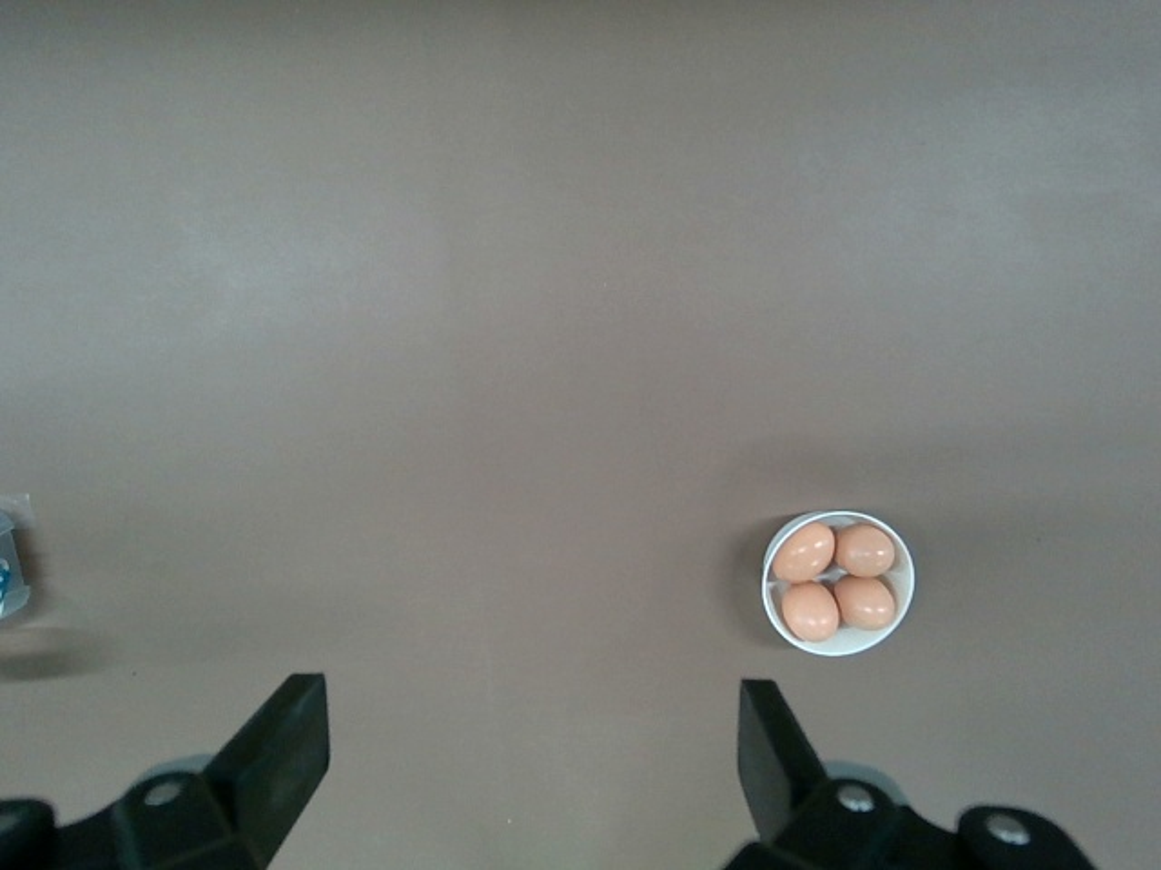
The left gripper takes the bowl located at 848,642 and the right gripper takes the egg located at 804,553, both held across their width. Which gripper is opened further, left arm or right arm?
left arm

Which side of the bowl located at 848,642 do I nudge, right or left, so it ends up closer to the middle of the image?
right

